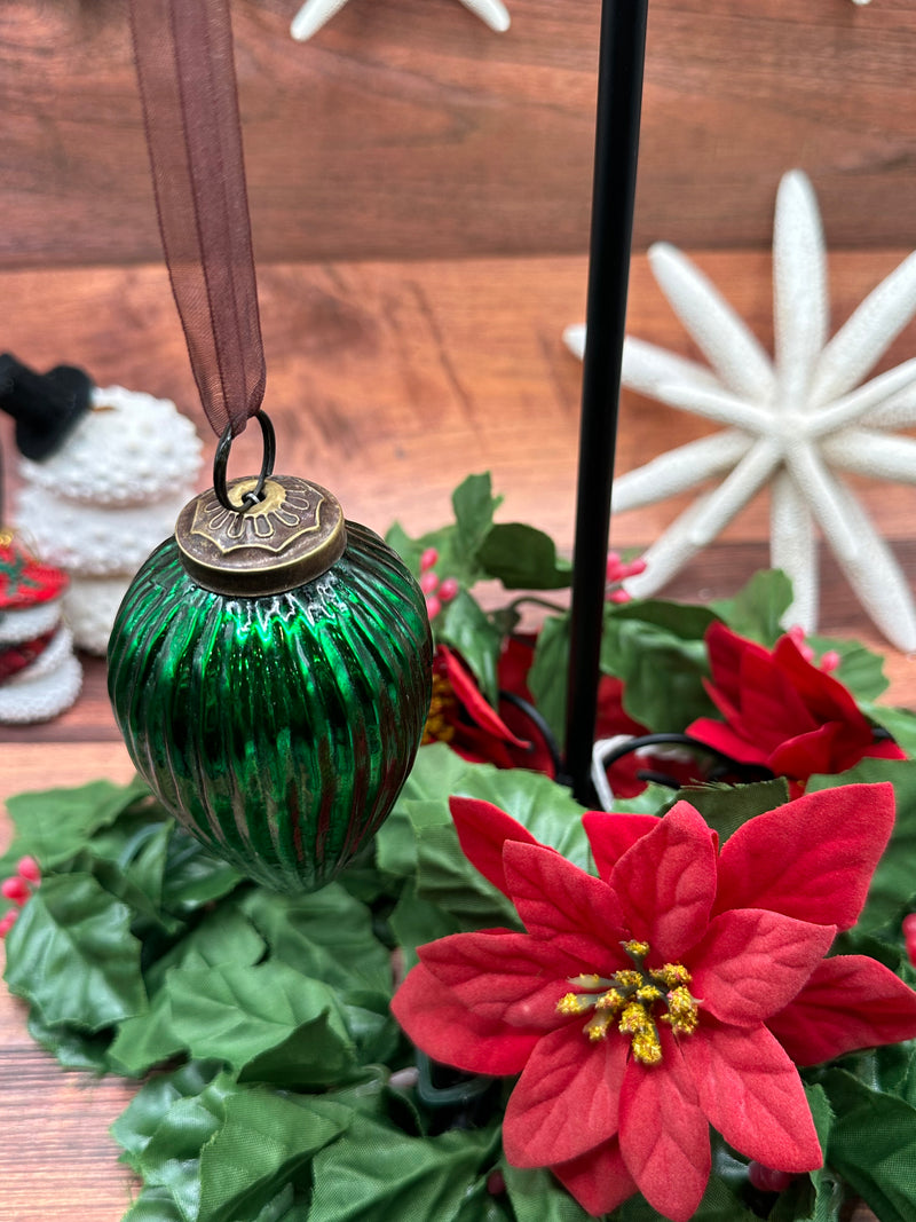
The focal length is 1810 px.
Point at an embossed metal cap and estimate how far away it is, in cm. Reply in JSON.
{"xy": [261, 536], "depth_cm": 31.0}
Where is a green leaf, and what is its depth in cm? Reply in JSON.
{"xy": [261, 1022], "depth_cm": 36.9}
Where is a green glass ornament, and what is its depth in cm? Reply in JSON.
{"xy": [274, 679], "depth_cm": 31.1}
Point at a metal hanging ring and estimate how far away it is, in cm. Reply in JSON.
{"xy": [223, 463], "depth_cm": 31.2}
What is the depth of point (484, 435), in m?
0.640
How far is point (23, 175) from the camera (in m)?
0.602
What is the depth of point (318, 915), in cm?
40.3
